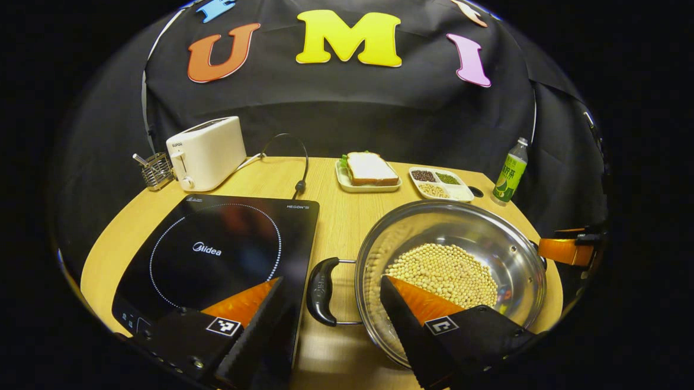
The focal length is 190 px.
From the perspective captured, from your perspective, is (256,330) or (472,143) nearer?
(256,330)

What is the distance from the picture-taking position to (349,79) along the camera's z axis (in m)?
0.516

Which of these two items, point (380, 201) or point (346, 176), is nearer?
point (380, 201)

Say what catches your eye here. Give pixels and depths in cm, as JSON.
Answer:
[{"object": "divided dish", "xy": [440, 184], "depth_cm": 42.0}, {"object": "induction cooktop", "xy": [219, 252], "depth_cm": 18.0}, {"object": "steel pot", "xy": [450, 270], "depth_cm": 21.7}, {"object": "toaster", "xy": [208, 151], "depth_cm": 33.2}, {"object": "sandwich plate", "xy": [369, 174], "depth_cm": 40.7}]

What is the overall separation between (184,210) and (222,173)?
192 millimetres

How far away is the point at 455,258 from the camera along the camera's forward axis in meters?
0.235

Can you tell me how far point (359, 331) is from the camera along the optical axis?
0.512ft

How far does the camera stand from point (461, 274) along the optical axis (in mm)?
209

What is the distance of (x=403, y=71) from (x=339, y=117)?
303mm

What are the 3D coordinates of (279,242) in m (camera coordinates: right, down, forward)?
(-0.080, 0.065, 0.210)

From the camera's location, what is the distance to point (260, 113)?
0.548m

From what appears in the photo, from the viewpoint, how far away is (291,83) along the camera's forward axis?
509 mm

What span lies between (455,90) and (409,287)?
73.7 cm

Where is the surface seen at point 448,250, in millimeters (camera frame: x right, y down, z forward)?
(156, 94, 247)

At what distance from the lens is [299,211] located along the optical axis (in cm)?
26.6

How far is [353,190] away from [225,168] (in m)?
0.336

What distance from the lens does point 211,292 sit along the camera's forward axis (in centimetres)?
13.1

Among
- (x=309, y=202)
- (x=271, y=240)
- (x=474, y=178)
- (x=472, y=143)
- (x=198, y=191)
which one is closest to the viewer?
(x=271, y=240)
